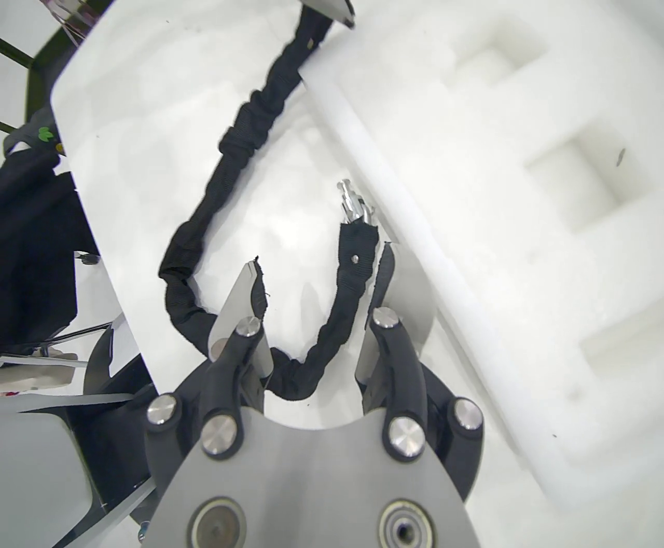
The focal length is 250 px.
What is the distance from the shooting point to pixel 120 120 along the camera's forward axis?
0.30 metres

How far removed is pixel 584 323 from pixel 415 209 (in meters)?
0.11

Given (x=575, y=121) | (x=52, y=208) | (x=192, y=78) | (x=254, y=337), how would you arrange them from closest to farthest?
(x=254, y=337) < (x=575, y=121) < (x=192, y=78) < (x=52, y=208)

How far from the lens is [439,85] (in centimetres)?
15.3

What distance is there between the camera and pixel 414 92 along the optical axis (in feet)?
0.52

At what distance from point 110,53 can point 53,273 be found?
464 millimetres

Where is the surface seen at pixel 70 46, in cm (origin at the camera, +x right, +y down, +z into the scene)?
(-76.6, -68.0, 66.7)

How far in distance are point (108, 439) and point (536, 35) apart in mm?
869

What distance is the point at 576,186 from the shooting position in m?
0.13

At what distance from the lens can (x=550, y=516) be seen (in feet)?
0.46

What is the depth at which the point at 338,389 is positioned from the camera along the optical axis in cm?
19.6

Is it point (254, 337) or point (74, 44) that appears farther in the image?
point (74, 44)

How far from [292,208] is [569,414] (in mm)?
226

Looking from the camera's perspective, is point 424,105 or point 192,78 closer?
point 424,105

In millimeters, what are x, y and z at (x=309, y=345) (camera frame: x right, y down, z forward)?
(-9, 65, 205)

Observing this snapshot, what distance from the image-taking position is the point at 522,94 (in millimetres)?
137

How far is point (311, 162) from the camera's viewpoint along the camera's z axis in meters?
0.21

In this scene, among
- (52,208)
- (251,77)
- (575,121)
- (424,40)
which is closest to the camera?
(575,121)

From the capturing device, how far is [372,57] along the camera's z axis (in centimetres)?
16.5

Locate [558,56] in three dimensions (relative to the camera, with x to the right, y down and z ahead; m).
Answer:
(0.146, -0.129, 0.131)

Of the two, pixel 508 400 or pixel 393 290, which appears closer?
pixel 393 290

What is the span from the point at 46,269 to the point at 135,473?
47.0 centimetres

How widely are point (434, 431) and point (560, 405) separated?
0.373 feet
